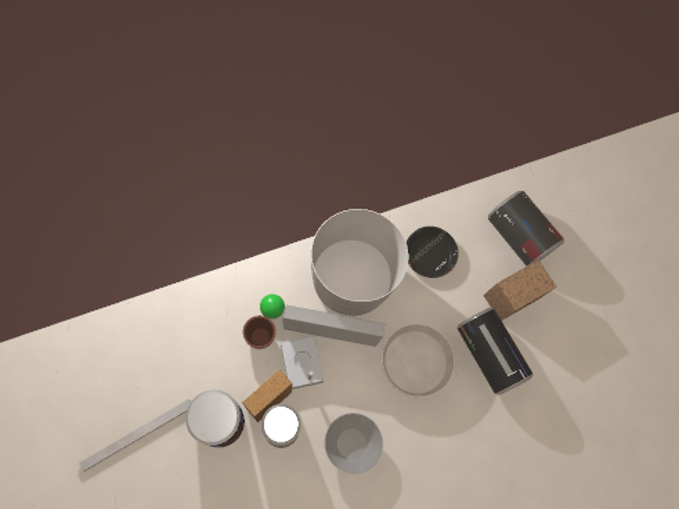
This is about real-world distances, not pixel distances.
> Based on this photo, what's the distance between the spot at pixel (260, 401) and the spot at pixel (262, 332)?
~16.7 centimetres
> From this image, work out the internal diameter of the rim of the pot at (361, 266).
~14.2 centimetres
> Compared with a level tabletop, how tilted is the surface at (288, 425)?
~0°
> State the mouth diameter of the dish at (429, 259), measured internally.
~8.6 centimetres
